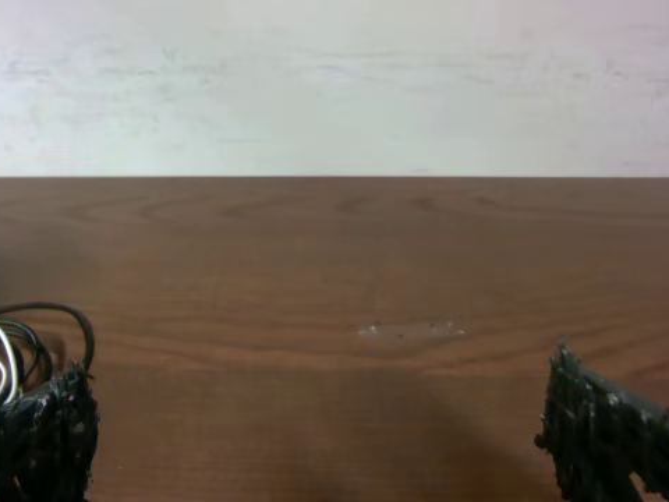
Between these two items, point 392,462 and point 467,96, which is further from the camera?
point 467,96

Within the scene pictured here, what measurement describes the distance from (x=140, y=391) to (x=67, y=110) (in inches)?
17.07

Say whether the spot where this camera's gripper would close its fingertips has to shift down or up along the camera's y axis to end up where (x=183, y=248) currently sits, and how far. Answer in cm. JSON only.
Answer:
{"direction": "up", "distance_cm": 3.7}

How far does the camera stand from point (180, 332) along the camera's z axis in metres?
0.355

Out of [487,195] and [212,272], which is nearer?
[212,272]

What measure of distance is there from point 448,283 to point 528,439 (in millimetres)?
154

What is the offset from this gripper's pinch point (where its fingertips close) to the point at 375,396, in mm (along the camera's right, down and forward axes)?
(32, 61, 204)

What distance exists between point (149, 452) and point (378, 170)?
1.464 feet

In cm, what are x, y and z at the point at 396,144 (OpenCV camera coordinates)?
(8.0, -13.9, 59.2)

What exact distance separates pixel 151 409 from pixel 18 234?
0.337m

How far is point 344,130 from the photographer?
581 millimetres

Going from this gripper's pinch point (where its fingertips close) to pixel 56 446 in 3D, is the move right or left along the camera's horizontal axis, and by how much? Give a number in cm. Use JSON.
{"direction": "left", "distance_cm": 4.2}

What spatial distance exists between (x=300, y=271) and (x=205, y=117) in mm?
273

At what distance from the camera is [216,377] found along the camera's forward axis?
1.033 feet

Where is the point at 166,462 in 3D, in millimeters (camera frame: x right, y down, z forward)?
(-99, 124, 261)

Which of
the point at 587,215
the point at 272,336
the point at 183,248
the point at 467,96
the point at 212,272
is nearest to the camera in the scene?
the point at 272,336

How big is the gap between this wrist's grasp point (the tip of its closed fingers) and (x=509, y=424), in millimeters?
227

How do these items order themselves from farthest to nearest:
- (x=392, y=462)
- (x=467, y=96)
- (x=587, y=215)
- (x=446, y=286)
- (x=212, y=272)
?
1. (x=467, y=96)
2. (x=587, y=215)
3. (x=212, y=272)
4. (x=446, y=286)
5. (x=392, y=462)

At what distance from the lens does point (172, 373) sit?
12.57 inches

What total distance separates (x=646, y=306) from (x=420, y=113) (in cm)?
32.9

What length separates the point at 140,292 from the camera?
0.400 m

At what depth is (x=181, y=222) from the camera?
509 millimetres

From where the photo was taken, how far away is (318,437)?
274mm

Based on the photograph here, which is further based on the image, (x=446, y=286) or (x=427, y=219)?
(x=427, y=219)

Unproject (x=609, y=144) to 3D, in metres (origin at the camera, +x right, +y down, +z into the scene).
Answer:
(0.353, -0.137, 0.594)

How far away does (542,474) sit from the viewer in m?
0.253

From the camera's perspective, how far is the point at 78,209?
54.5cm
